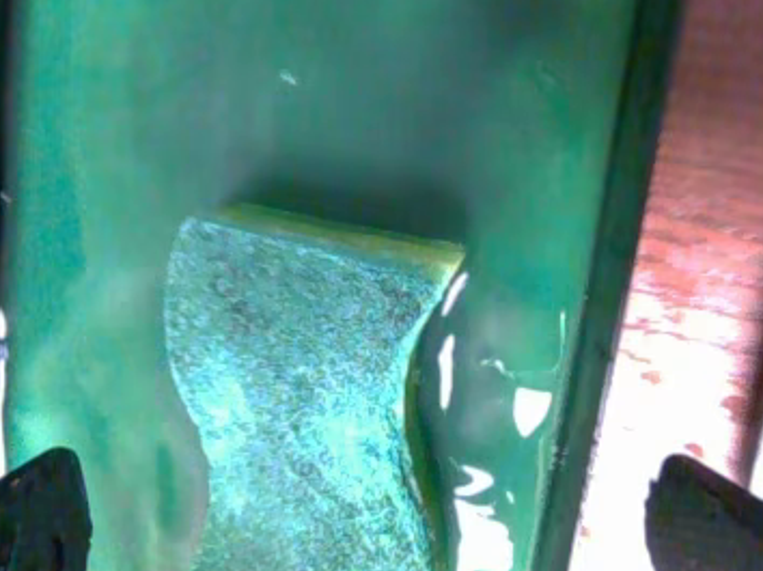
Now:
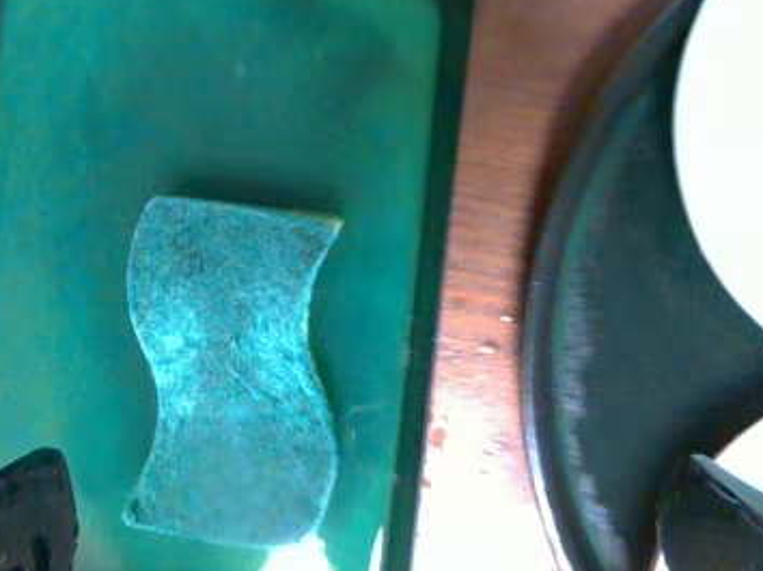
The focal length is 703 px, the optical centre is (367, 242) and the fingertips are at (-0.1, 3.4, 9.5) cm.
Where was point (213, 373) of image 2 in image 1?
[265, 471]
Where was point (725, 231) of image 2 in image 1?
out of view
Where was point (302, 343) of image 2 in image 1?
[395, 432]
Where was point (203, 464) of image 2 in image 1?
out of view
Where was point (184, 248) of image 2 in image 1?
[226, 296]
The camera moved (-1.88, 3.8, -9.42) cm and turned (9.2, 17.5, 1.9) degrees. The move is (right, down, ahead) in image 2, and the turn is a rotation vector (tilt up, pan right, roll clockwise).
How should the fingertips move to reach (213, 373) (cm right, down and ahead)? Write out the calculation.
Same point in image 1: (265, 471)
Lens distortion: small
With the camera's turn undone = (265, 471) rotated by (-9.2, -17.5, -1.9) degrees = (22, 644)
Disparity in y = 644 - 373 = 271 px
Pixels from centre = 644 - 242 = 402 px
Depth = (focal length × move down - pixels from centre × move ahead) / disparity = (703 × 3.8 - 402 × (-9.42)) / 271 = (2671.4 - (-3786.84)) / 271 = 6458.24 / 271 = 23.8 cm
Right of the camera = (x - centre x) × depth / focal length = (213 - 367) × 23.8 / 703 = -5.2 cm
Down from the camera = (y - centre y) × depth / focal length = (373 - 242) × 23.8 / 703 = 4.4 cm
Offset = (right, down, depth) - fingertips = (-5.2, 4.4, 23.8) - (-0.1, 3.4, 9.5) = (-5.1, 1.0, 14.3) cm
If I closed now, would that point be between the fingertips? no
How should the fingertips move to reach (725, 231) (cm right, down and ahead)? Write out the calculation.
Same point in image 1: out of view, so can't triangulate
Depth ≈ 24.7 cm
Right of the camera = (x - centre x) × depth / focal length = (725 - 367) × 24.7 / 703 = 12.6 cm
Down from the camera = (y - centre y) × depth / focal length = (231 - 242) × 24.7 / 703 = -0.4 cm
Offset = (right, down, depth) - fingertips = (12.6, -0.4, 24.7) - (-0.1, 3.4, 9.5) = (12.7, -3.8, 15.2) cm
If I closed now, would that point be between the fingertips? no
